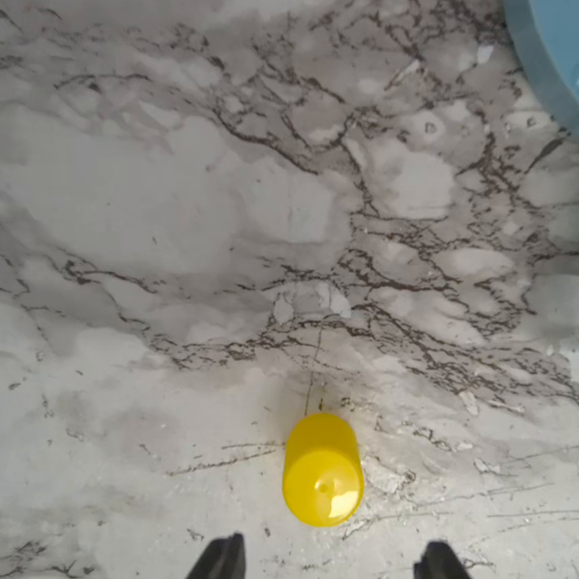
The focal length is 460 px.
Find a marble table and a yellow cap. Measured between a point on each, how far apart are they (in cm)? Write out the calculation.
Marble table: at (14, 235), depth ≈ 15.8 cm
Yellow cap: at (322, 471), depth ≈ 13.8 cm
Gap in the image plane ≈ 12.6 cm
Depth gap = 15.8 - 13.8 = 2.0 cm
Straight-line distance = √(gap in the image plane² + depth gap²) = √(12.6² + 2.0²) = 12.8 cm
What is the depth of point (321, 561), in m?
0.171
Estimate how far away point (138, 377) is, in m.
0.163
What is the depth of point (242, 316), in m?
0.161
